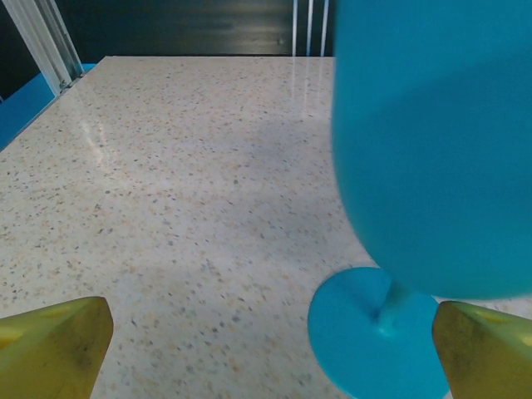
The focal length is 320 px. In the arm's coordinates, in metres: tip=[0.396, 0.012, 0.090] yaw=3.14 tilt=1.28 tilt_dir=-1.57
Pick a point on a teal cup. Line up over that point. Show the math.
Teal cup: pixel (432, 141)
Where the gripper would land: (271, 398)
Gap right in the picture ≈ 0.027 m
Gap up in the picture ≈ 0.003 m
Picture right, in the arm's axes = (cos(yaw), sin(yaw)) = (cos(3.14), sin(3.14)) = (-1.000, 0.002)
Picture up, in the arm's axes = (-sin(yaw), cos(yaw)) = (-0.002, -1.000)
Move = gap right × picture right + gap up × picture up = 0.027 × (-1.000, 0.002) + 0.003 × (-0.002, -1.000) = (-0.027, -0.003) m
Goal = tip + move = (0.396, 0.012) + (-0.027, -0.003) = (0.369, 0.009) m
Distance to move = √((-0.027)² + (-0.003)²) = 0.027 m
Lined up before moving (within 0.02 m)? 0.027 ≥ 0.02, so no
